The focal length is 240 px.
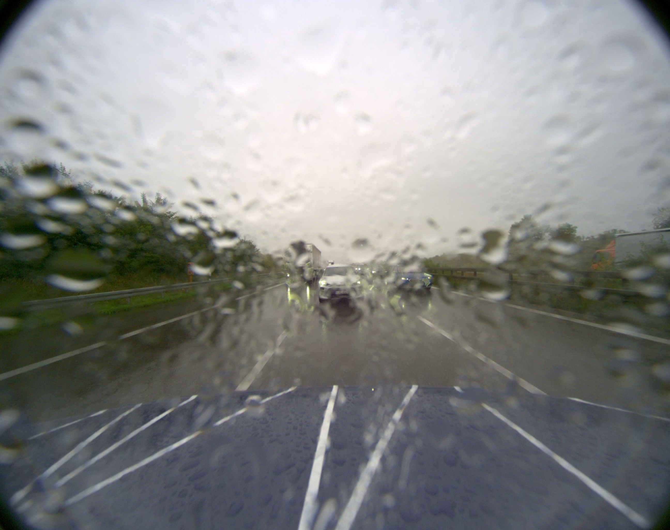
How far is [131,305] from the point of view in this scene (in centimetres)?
1064

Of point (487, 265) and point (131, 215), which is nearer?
point (131, 215)

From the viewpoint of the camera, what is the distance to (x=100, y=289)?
12702 millimetres

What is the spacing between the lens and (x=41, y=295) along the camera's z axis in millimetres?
10081

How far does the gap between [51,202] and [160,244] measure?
22.3ft

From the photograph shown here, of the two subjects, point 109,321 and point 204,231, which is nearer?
point 109,321

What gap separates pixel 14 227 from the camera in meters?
9.36

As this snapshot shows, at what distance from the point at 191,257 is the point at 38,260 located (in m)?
9.82

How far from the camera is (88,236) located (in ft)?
38.3

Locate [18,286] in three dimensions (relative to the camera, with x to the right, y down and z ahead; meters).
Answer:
(-13.48, 0.80, 10.00)

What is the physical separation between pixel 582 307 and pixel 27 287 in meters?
20.6

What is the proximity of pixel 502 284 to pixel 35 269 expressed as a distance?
20.9m

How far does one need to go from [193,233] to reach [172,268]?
4434 mm

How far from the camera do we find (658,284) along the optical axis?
524 centimetres

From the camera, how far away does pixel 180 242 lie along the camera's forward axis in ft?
66.0

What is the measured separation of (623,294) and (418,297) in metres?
7.06

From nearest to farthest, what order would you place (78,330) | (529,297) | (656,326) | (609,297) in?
(656,326), (609,297), (78,330), (529,297)

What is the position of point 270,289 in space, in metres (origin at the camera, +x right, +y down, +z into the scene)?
(-4.94, 1.64, 17.71)

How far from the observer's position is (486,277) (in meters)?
13.0

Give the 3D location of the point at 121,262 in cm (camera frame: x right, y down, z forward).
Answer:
(-1330, -31, 1459)

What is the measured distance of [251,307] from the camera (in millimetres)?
10058

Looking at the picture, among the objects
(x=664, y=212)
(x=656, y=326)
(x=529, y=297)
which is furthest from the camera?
(x=664, y=212)

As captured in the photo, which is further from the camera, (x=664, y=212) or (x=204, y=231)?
(x=664, y=212)
